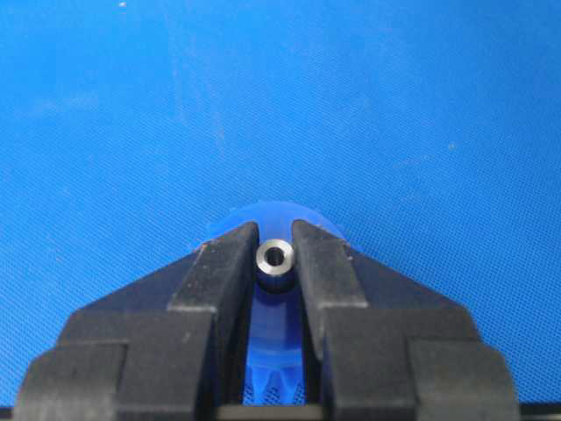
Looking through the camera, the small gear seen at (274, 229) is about 181mm away.
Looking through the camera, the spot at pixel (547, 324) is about 205mm away.
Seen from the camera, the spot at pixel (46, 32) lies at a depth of 262mm.
